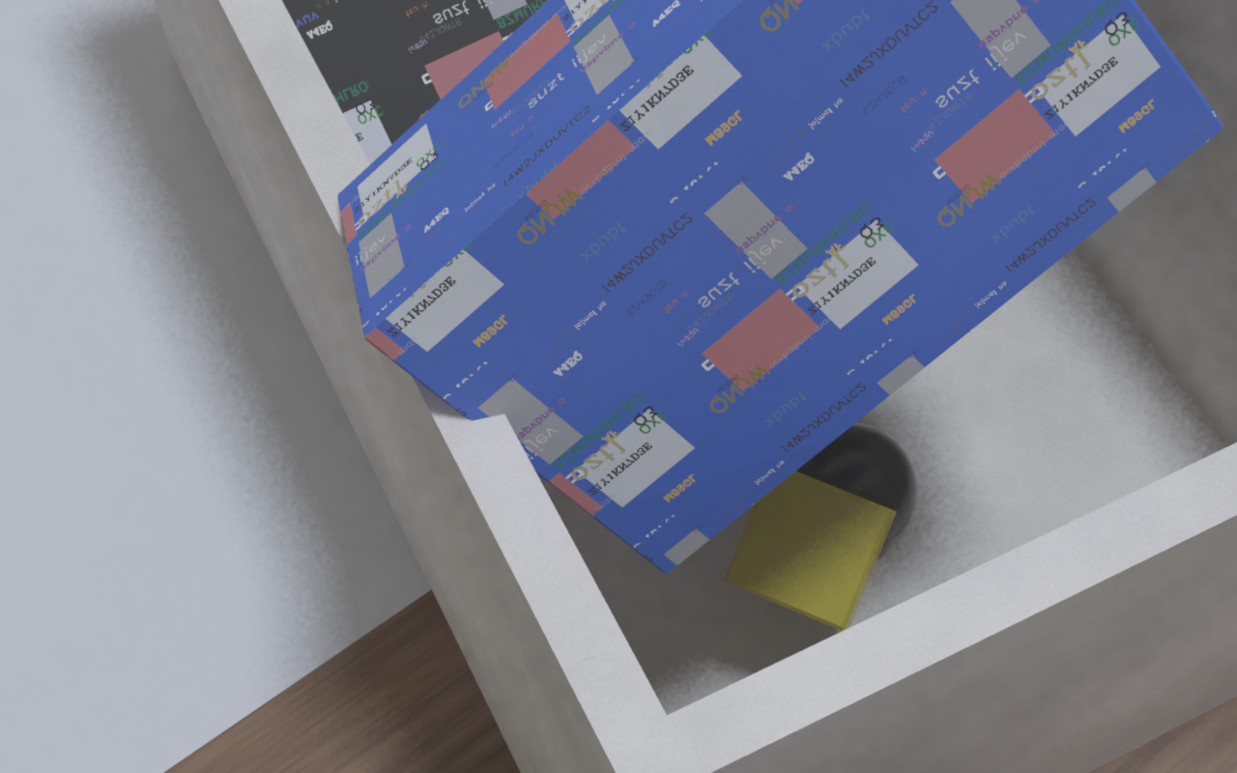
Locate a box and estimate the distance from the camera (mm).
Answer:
(743, 223), 369 mm

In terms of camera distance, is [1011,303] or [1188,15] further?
[1011,303]

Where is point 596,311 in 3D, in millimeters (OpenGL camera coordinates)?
(-5, 16, -373)

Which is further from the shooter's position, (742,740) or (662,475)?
(662,475)

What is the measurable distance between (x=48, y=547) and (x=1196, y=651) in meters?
0.340

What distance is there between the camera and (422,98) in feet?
1.554

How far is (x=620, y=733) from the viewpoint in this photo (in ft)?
1.135

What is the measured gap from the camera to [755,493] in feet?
1.350

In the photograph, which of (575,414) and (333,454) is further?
(333,454)

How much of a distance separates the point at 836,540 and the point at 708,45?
18.1cm

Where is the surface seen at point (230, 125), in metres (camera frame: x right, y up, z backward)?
(-0.120, 0.081, -0.553)

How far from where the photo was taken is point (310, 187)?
0.423 m

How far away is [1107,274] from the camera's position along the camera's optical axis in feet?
1.957

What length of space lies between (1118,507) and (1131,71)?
90 mm

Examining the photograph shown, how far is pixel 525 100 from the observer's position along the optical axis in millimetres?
377

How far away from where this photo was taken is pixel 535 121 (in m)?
0.368

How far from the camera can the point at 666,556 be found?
416 mm

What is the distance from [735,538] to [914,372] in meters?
0.162
